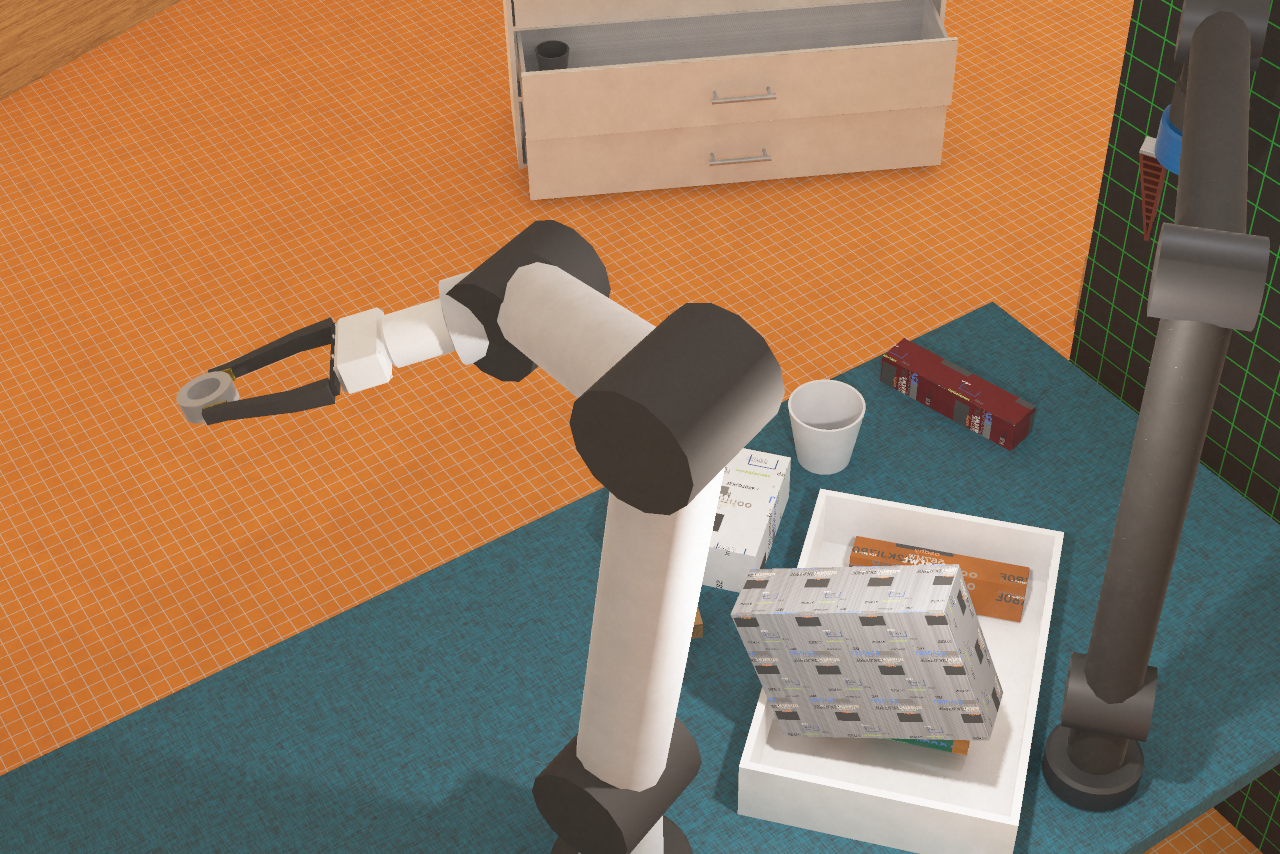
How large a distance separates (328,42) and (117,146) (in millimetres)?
565

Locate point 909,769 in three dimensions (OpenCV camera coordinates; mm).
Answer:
(264, 335, 1843)

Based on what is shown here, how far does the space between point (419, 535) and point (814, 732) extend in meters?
1.439

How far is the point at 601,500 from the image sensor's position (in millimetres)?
2126

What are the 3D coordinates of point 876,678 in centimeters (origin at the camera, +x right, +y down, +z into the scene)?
(21.7, 23.0, 172.4)

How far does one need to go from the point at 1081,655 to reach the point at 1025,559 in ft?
0.850

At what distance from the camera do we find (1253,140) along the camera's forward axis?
2126 millimetres

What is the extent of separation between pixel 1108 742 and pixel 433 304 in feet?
2.450

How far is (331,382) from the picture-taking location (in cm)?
164.6

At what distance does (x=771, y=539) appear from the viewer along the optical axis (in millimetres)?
2058

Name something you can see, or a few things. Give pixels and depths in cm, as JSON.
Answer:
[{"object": "box", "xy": [957, 394], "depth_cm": 218.2}]

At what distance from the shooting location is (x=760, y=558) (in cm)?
200.8

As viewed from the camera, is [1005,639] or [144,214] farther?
[144,214]

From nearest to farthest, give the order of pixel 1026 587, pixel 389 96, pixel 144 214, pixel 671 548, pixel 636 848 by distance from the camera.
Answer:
pixel 671 548 < pixel 636 848 < pixel 1026 587 < pixel 144 214 < pixel 389 96

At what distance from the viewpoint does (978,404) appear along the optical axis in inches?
85.38

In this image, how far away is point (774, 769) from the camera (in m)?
1.758

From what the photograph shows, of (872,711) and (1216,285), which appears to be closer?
(1216,285)

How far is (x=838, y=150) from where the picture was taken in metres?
3.804
